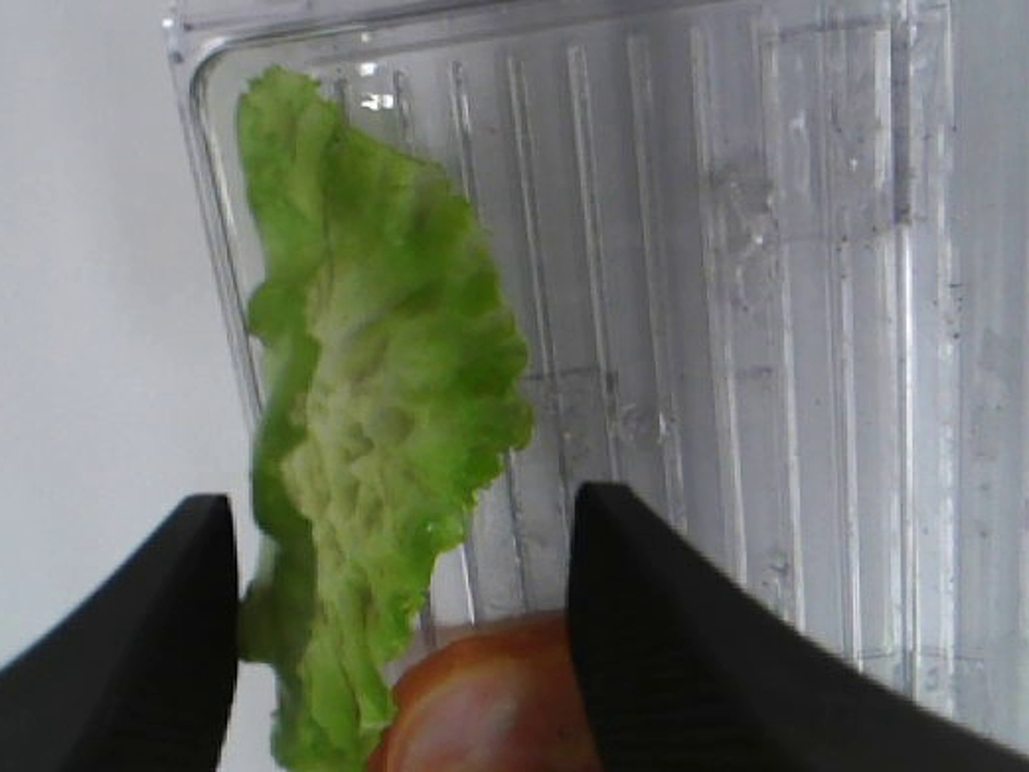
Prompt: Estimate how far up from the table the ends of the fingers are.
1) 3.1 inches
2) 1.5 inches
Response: 1)

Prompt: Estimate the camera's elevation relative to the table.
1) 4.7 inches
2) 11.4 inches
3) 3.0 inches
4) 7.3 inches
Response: 4)

